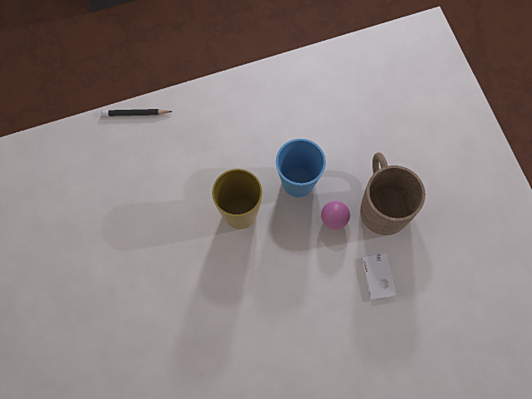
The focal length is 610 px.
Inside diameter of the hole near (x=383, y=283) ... 14 mm
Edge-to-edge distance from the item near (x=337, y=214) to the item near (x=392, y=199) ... 18 mm
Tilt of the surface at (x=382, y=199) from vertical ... 90°
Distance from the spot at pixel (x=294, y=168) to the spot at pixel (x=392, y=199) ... 155 mm
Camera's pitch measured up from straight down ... 18°
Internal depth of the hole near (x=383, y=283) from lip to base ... 4 mm
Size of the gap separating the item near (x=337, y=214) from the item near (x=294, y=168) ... 30 mm
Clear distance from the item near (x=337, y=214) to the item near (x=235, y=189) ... 91 mm
